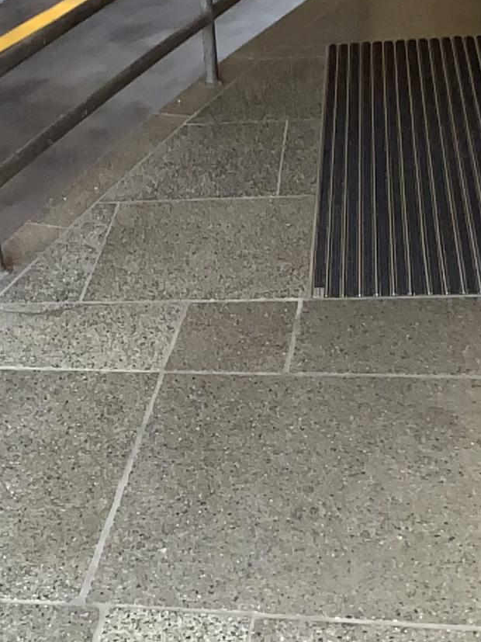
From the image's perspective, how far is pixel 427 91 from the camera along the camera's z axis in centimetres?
381

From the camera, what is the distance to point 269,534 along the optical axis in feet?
6.94

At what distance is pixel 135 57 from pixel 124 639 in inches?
82.6

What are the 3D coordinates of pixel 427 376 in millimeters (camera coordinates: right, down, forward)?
(372, 112, 2478)

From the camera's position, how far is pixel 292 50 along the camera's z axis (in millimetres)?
4247

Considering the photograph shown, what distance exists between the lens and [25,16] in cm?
303

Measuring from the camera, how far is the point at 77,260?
3039 millimetres

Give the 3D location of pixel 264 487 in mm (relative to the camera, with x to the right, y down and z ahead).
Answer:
(41, 300, 2223)

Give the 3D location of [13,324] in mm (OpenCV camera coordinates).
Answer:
(-520, 9, 2808)

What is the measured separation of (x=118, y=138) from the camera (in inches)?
144

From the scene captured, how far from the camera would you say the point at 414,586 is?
6.49 ft

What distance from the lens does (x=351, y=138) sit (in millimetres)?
3531

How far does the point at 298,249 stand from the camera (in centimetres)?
299

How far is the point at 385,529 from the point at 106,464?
55 centimetres
